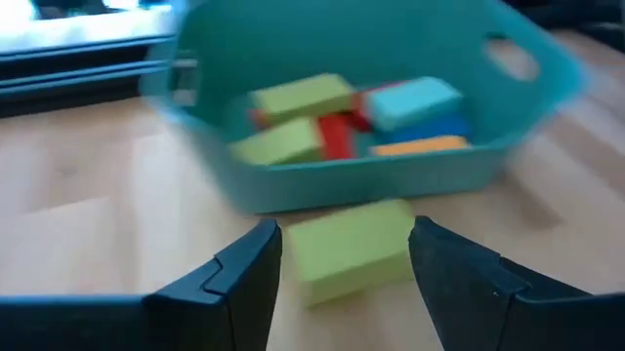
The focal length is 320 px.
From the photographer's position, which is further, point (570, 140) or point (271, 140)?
point (570, 140)

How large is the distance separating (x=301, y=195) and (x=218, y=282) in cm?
10.6

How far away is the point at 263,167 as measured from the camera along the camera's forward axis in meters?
0.148

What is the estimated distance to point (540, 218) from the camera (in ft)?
0.633

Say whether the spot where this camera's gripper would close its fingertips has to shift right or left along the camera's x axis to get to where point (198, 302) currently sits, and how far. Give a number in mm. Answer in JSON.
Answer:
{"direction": "left", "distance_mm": 27}

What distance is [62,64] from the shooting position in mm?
284

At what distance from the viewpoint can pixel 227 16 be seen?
21.5 centimetres

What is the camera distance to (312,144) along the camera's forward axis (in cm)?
19.3

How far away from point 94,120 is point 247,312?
25.3cm

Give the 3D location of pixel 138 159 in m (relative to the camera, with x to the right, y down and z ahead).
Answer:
(-0.125, -0.013, 0.221)

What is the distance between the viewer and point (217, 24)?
210 mm

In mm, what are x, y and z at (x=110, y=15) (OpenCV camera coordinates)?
(-242, -194, 370)

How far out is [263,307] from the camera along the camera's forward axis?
0.080 metres

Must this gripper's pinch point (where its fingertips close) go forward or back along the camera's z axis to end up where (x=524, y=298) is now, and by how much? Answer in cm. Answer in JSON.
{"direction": "back", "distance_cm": 5.4}

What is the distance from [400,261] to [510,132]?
0.115m

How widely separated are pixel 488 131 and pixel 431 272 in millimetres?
164

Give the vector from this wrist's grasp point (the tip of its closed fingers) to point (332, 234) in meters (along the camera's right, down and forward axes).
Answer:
(-0.002, 0.007, 0.039)

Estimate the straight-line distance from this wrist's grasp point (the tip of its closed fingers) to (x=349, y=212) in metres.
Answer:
0.047

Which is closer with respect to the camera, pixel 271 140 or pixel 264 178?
pixel 264 178

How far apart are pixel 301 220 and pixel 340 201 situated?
0.090 ft

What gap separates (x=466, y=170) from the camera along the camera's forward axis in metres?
0.174

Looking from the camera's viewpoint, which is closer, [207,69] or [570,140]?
[207,69]

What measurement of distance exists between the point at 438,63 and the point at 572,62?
0.346 ft

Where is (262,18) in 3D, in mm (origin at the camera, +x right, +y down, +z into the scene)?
(-39, -117, 228)

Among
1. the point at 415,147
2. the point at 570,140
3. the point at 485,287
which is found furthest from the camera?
the point at 570,140

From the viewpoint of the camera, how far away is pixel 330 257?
0.463 feet

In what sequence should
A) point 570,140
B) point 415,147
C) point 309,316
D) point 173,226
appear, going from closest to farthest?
point 309,316 < point 173,226 < point 415,147 < point 570,140
